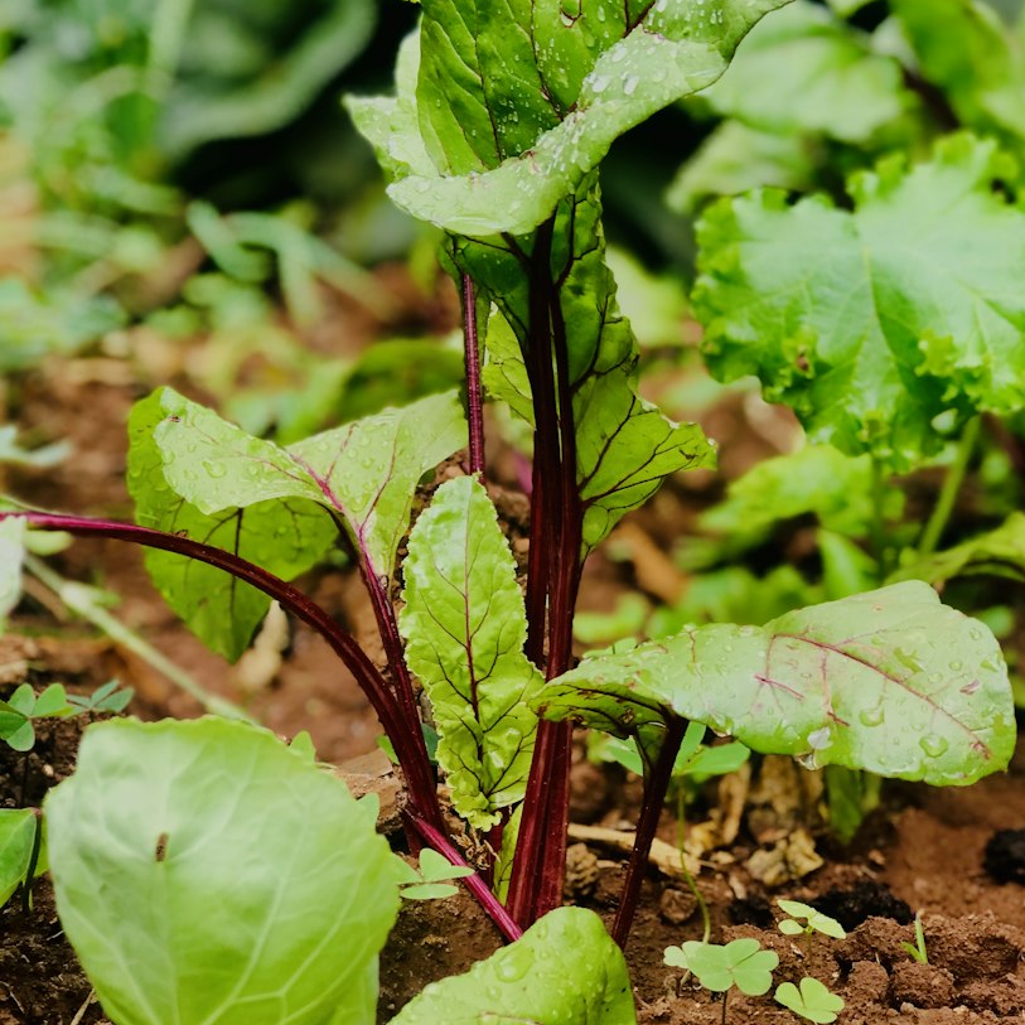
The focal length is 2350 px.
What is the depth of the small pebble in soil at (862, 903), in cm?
54.2
